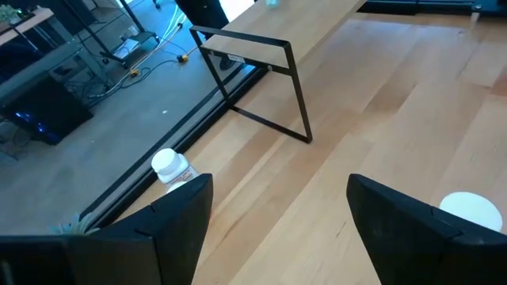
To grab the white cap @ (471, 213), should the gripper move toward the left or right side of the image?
Right

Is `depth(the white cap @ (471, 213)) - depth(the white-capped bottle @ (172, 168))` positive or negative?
Negative

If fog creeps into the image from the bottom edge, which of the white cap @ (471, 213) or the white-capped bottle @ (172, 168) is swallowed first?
The white cap

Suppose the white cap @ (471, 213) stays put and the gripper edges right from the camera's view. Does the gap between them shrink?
Yes

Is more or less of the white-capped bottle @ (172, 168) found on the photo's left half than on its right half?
More

